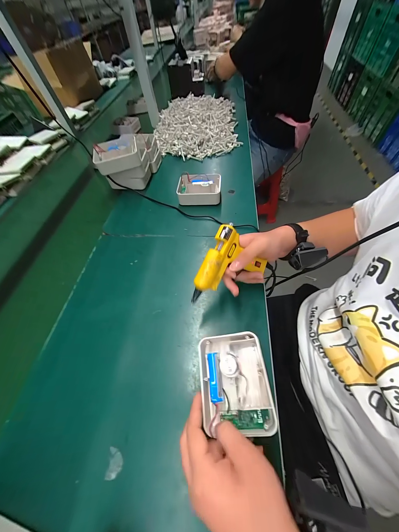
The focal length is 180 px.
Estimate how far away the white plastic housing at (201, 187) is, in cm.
55.8
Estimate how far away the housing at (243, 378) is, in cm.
28.5
